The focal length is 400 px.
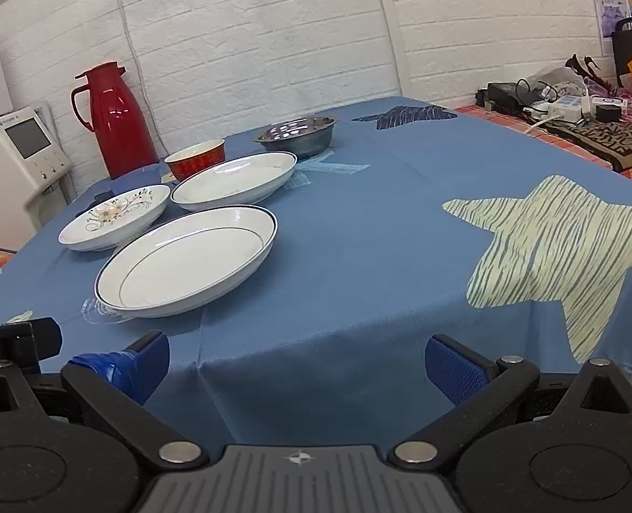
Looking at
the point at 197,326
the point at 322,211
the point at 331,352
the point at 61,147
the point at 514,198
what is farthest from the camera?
the point at 61,147

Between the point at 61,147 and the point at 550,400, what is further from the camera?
the point at 61,147

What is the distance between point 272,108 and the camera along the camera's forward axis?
1.025 metres

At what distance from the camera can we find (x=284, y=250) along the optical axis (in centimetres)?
37.5

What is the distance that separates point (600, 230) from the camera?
27.0 centimetres

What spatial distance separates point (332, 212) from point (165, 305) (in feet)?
0.692

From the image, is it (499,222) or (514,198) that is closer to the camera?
(499,222)

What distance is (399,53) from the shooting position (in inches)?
39.35

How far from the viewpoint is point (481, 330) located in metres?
0.265

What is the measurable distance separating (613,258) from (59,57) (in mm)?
1242

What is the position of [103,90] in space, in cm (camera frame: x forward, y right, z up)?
(83.6, -52.4, 40.7)

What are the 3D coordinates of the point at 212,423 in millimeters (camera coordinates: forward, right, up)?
(267, -73, -121)

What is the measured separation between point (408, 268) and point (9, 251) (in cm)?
100.8

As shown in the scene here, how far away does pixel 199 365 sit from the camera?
0.842 feet

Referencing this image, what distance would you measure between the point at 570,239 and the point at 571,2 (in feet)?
4.231

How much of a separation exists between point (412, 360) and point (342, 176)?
0.309 metres

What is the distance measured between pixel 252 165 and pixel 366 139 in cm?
20.1

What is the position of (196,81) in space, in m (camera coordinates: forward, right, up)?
(0.960, -0.313, 0.459)

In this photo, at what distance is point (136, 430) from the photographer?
0.061m

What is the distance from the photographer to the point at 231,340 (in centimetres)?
27.2

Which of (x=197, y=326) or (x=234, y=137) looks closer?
(x=197, y=326)

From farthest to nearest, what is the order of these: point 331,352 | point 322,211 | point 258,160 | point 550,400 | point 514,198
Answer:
point 258,160 → point 322,211 → point 514,198 → point 331,352 → point 550,400

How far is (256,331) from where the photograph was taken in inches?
10.93
